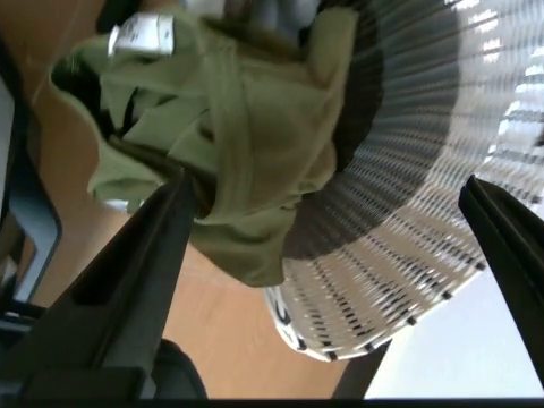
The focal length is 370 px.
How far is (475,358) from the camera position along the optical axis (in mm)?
646

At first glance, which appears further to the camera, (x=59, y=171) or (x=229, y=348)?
(x=229, y=348)

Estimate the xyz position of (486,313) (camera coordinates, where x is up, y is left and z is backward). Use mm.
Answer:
(-206, -404, -658)

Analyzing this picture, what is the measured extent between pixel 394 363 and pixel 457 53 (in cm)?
62.8

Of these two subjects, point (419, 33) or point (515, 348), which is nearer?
point (419, 33)

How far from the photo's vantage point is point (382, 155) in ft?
1.673

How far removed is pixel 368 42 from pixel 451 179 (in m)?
0.257

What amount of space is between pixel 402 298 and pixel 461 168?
0.165 m

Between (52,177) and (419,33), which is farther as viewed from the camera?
(52,177)

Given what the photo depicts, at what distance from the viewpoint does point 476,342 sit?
0.654m

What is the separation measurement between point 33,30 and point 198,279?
42.8 centimetres

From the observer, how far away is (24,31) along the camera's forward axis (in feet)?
1.644

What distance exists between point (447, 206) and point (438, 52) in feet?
0.655

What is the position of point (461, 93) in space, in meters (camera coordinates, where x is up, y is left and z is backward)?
(0.130, -0.224, -0.416)

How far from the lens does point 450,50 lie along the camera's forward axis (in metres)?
0.424

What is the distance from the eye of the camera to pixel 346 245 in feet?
1.486

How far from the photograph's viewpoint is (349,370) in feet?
2.713

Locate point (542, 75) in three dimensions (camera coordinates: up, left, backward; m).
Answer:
(0.120, -0.253, -0.322)

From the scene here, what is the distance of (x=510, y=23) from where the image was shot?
0.345 meters

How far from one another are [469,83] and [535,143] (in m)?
0.114

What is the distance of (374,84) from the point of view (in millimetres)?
546

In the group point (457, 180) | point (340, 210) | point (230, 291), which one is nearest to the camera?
point (457, 180)

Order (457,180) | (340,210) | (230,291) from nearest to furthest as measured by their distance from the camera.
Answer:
(457,180), (340,210), (230,291)
